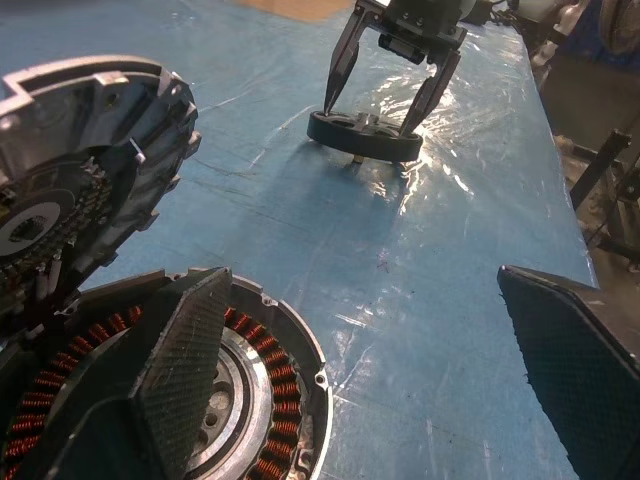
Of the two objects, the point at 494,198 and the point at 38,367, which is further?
the point at 494,198

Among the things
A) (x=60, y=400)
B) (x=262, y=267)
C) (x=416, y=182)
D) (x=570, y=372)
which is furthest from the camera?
(x=416, y=182)

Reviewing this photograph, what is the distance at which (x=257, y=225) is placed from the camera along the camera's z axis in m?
0.217

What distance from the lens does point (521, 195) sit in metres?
0.299

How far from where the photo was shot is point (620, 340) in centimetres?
6.2

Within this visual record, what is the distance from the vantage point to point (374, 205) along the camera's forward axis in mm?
253

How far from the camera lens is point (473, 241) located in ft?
0.797

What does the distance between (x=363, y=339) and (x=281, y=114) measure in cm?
22.3

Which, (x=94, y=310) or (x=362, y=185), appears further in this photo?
(x=362, y=185)

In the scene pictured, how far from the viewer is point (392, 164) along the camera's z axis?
0.979ft

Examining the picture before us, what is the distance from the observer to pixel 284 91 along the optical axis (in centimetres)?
36.7

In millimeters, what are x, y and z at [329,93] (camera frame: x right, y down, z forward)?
(5, -103, 270)

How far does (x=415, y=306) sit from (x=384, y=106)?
252 mm

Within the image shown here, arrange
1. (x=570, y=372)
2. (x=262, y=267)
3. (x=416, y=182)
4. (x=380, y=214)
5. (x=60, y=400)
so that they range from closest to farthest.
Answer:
(x=570, y=372)
(x=60, y=400)
(x=262, y=267)
(x=380, y=214)
(x=416, y=182)

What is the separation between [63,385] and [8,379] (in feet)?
0.045

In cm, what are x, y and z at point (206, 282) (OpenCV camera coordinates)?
(-2.6, 0.9, 8.7)

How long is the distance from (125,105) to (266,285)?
0.125 meters

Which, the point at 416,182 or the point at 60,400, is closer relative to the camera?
the point at 60,400

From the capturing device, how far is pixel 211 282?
3.54 inches

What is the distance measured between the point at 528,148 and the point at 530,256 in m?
0.175

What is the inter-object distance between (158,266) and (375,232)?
0.392ft

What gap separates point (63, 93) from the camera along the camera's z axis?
55 millimetres

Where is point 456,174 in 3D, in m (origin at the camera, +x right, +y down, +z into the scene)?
(0.105, -0.053, 0.305)
